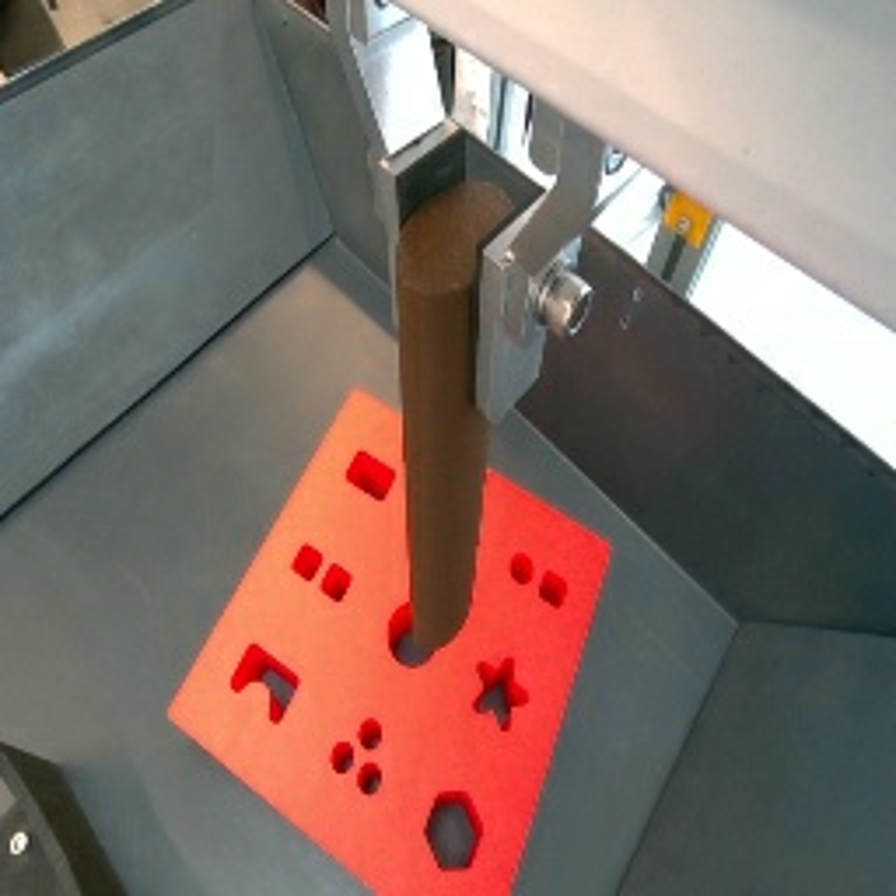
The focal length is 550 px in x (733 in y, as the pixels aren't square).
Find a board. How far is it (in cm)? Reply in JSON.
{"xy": [386, 614], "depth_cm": 38.5}
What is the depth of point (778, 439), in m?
0.374
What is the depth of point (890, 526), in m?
0.345
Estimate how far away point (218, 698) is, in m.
0.357
